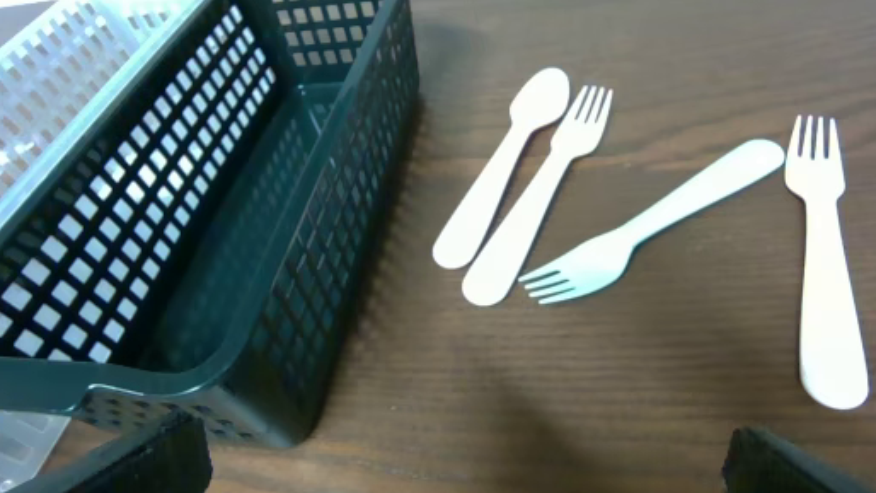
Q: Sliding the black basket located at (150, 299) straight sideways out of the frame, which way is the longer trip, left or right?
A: right
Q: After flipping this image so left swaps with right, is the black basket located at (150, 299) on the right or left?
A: right
